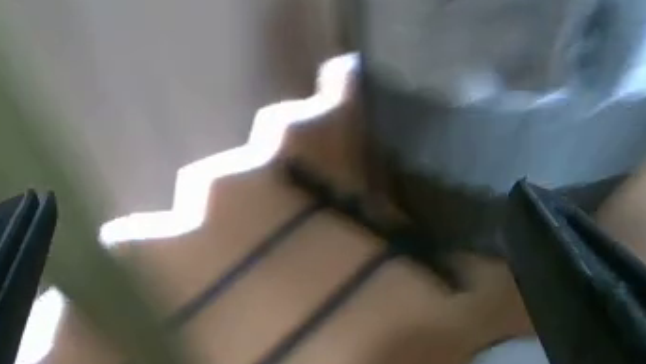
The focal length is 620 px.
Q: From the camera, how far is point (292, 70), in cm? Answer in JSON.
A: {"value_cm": 112.8}
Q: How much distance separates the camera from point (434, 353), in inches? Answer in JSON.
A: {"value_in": 37.2}
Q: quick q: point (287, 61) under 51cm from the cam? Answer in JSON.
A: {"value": false}
